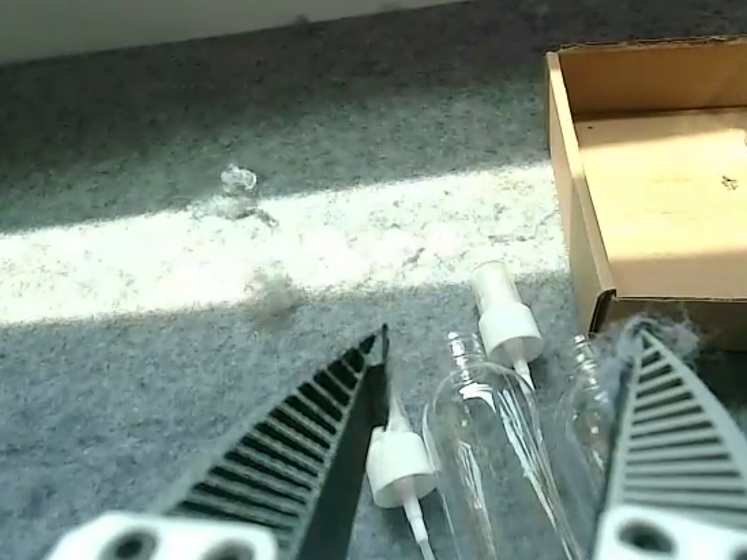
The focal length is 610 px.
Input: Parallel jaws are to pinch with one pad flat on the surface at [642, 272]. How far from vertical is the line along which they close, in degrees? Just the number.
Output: 1
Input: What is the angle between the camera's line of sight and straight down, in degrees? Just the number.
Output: 38
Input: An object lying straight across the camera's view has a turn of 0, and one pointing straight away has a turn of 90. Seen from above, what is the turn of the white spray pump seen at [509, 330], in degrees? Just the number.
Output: 76
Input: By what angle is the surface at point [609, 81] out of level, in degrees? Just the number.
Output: 83
